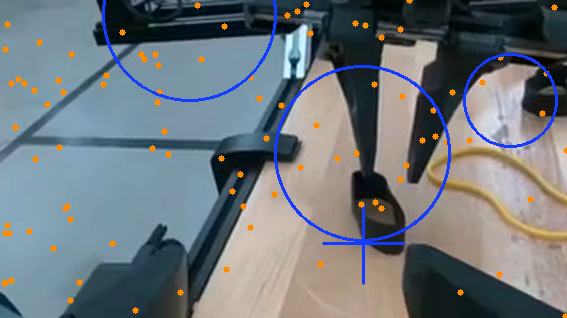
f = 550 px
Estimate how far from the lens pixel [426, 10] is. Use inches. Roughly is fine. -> ~11 inches
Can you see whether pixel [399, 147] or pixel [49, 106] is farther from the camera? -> pixel [49, 106]
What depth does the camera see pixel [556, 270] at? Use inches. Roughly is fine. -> ~11 inches
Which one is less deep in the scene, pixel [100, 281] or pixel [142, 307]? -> pixel [142, 307]
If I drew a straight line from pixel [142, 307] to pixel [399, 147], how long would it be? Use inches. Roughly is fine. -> ~13 inches
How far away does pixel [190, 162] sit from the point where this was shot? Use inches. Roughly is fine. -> ~78 inches
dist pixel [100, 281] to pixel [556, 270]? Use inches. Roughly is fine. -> ~8 inches
